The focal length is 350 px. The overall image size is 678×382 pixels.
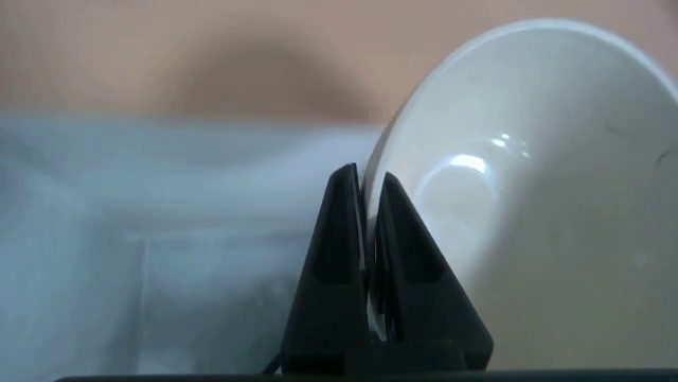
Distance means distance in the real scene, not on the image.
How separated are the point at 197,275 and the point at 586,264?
26.7 cm

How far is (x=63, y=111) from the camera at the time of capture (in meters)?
0.188

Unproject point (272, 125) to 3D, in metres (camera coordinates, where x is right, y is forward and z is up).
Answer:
(-0.043, 0.224, 0.045)

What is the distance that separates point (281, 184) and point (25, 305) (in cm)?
26.8

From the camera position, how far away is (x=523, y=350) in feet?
0.498

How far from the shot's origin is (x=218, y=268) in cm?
28.3

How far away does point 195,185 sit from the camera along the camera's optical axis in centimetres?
31.4

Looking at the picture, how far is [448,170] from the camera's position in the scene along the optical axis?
6.55 inches

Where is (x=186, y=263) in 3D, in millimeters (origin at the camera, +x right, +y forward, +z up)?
(-126, 283, -58)

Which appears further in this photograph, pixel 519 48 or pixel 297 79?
pixel 297 79

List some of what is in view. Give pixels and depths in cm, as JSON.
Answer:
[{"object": "cream bowl", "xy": [531, 212], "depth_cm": 17.5}]

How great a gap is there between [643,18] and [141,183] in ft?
2.016

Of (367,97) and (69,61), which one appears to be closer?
(69,61)

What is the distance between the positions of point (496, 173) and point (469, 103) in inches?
1.77

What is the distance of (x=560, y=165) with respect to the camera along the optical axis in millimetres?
168

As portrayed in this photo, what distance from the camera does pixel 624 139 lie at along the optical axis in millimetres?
150

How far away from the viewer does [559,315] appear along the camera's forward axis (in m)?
0.159

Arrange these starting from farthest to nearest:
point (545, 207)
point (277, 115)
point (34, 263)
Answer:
point (34, 263), point (277, 115), point (545, 207)
